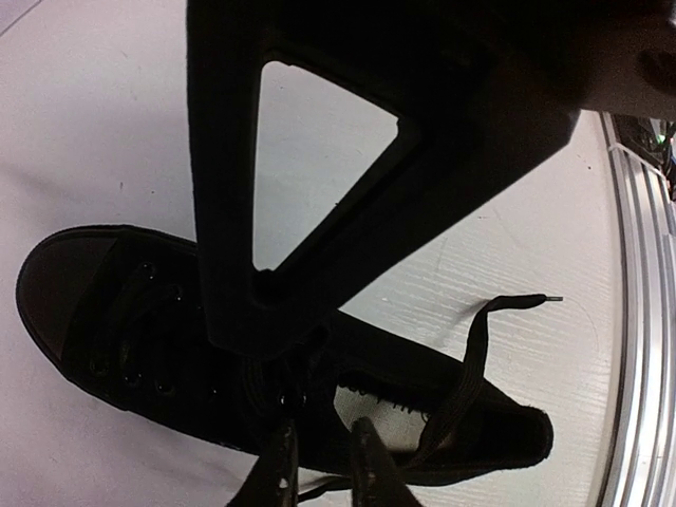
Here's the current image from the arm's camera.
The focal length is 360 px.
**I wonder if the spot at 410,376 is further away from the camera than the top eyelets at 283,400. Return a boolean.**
true

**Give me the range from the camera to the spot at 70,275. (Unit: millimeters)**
approx. 133 mm

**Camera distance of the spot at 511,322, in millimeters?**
approx. 200 mm

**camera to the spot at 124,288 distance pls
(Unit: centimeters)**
approx. 13.4 cm

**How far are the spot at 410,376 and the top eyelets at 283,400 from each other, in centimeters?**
approx. 5.2 cm

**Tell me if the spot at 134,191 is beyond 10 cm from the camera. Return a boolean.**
true

